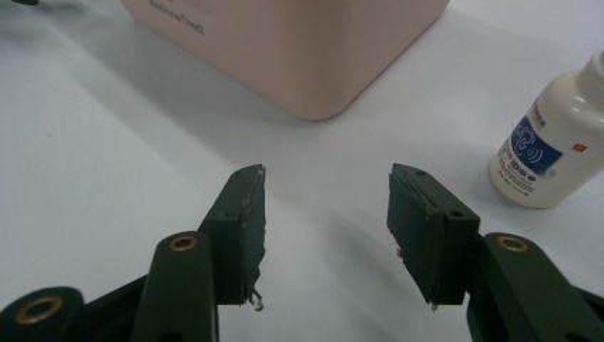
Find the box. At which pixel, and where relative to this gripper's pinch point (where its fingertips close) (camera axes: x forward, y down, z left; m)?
(299, 43), offset (0.012, -0.058, 0.009)

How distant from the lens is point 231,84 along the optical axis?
19.4 cm

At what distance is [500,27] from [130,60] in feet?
0.820

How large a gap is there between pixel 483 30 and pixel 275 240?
18.5 cm

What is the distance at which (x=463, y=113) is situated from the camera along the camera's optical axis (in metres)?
0.163

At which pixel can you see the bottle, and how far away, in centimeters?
(550, 147), 10.5 centimeters

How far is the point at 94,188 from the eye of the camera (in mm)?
163

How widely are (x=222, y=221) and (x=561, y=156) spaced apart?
113 mm

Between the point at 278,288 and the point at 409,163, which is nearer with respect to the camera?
the point at 278,288

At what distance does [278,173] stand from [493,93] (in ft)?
0.409

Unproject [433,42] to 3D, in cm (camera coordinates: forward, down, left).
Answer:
(19.5, -8.1, -8.4)

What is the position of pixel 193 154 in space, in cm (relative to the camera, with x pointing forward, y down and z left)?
(16.7, -0.9, 5.9)

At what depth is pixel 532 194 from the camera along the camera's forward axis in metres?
0.125

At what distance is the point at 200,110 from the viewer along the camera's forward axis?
185mm

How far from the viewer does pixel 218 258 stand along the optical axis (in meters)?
0.069

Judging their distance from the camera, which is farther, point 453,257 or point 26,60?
point 26,60

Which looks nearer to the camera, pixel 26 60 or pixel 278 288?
pixel 278 288

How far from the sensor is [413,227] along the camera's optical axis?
82 mm

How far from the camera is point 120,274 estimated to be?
0.136 meters
